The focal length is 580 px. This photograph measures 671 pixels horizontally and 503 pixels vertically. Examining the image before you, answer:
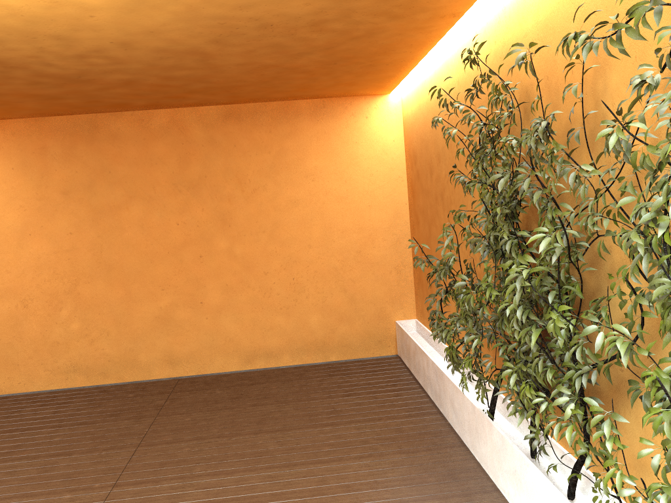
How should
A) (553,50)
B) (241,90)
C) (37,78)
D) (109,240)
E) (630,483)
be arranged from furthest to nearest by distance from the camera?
(109,240)
(241,90)
(37,78)
(553,50)
(630,483)

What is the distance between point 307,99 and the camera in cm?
650

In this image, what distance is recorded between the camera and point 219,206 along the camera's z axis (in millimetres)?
6509

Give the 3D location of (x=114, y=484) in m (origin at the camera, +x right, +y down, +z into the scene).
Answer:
(-1.54, 1.62, 4.04)

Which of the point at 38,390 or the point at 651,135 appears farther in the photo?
the point at 38,390

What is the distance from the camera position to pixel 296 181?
6559mm

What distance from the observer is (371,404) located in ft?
17.1

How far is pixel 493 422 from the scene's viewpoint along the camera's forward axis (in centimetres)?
362

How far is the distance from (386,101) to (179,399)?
3.90 meters

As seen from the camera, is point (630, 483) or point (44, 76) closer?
point (630, 483)

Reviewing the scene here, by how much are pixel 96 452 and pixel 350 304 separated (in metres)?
3.11

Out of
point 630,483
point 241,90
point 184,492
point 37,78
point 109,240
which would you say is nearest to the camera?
point 630,483

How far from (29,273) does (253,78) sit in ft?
11.1

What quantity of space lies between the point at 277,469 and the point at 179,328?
9.60ft

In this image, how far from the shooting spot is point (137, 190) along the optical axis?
6418 mm

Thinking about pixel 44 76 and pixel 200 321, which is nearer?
pixel 44 76

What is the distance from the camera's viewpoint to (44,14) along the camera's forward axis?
3.21 m

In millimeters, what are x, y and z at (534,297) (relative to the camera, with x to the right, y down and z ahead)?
(860, 200, 2511)

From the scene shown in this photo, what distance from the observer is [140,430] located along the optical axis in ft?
16.5

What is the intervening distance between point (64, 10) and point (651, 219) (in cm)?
307

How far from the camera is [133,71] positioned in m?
4.61

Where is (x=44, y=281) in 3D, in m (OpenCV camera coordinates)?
(-3.21, 0.33, 6.41)

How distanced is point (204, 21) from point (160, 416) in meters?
3.50
